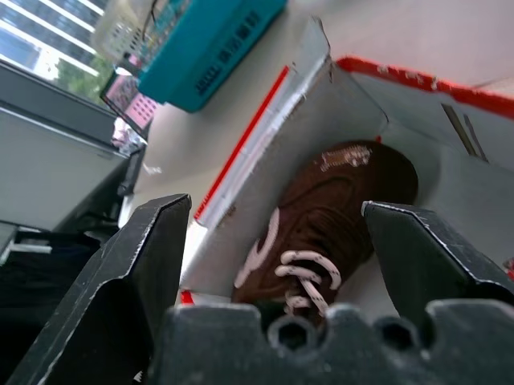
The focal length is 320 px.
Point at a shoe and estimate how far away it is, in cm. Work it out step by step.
Pixel: (315, 244)
Opposite edges: (280, 199), (361, 262)
Span in pixels = sqrt((361 - 280)^2 + (262 - 199)^2) = 103 px
Physical span: about 5.6 cm
Distance = focal length * physical span / span in pixels = 320 * 5.6 / 103 = 17.4 cm
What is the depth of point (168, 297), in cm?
7.8
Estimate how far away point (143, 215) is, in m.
0.076
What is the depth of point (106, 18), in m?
0.472
